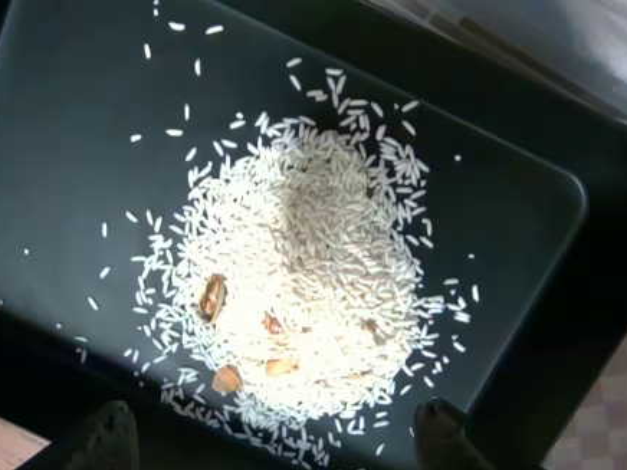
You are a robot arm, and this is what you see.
Which direction along each gripper axis, and how far, to get the fingertips on the black tray at (61,84)? Use centimetres. Roughly is fine. Reply in plain English.
It needs 9 cm left, 5 cm up and 13 cm forward.

